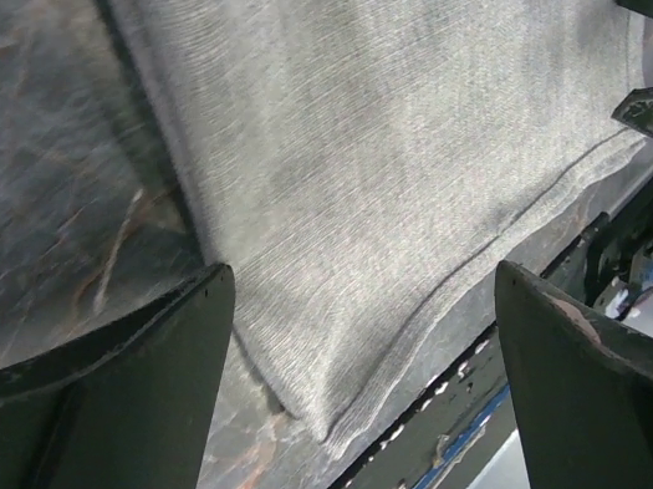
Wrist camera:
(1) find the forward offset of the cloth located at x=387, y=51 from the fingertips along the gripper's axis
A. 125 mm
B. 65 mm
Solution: B.
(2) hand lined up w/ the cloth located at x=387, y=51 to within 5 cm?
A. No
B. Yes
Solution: B.
